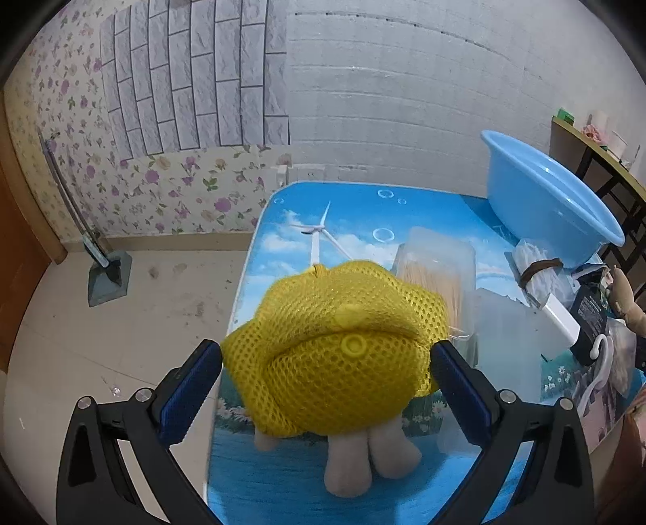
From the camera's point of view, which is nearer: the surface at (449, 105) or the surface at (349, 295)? The surface at (349, 295) is nearer the lens.
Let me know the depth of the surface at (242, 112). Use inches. Close to 22 inches.
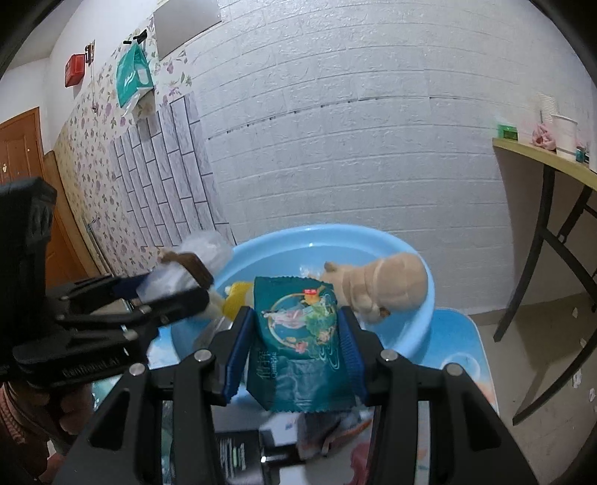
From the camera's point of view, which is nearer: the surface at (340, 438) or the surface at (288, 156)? The surface at (340, 438) is nearer the lens.
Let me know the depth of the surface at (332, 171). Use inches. Close to 24 inches.
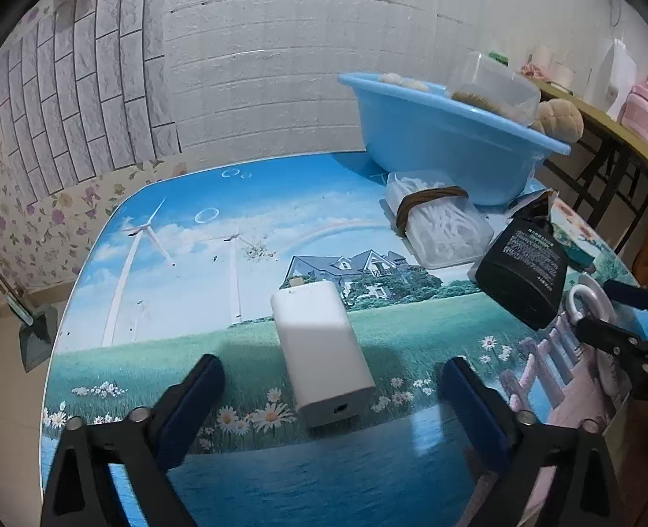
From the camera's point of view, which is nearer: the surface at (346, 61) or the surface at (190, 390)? The surface at (190, 390) is nearer the lens.
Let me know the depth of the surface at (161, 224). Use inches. Close to 8 inches.
